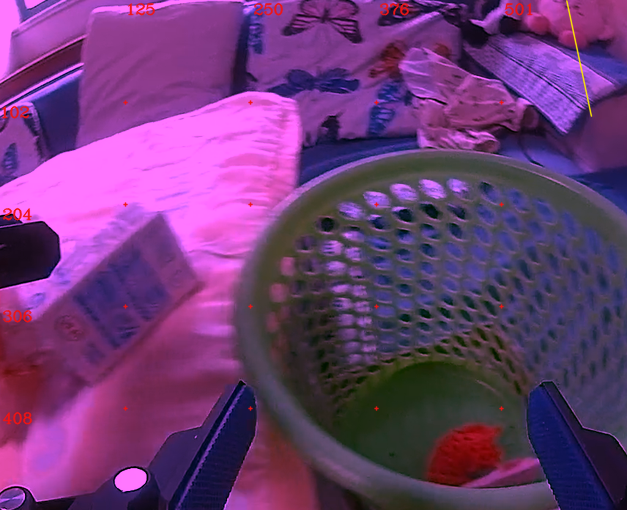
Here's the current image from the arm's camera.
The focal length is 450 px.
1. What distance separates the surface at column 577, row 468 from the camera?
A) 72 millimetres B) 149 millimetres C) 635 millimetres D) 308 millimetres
A
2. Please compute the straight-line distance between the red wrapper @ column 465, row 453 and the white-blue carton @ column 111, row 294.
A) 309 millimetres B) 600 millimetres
A
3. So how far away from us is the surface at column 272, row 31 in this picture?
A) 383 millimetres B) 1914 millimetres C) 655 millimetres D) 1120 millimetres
D
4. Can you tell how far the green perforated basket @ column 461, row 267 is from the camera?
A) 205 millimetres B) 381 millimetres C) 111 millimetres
B
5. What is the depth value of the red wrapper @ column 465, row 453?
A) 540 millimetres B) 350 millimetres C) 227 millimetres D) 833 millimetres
B
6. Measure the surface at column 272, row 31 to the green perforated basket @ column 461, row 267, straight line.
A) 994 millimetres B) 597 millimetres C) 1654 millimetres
A
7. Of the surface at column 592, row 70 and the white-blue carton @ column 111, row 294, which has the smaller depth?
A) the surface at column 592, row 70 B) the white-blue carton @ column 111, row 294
B
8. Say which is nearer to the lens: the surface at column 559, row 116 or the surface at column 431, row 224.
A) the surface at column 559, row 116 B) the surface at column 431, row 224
B
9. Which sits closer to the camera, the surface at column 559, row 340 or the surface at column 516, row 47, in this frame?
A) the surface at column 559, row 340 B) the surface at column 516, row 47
A
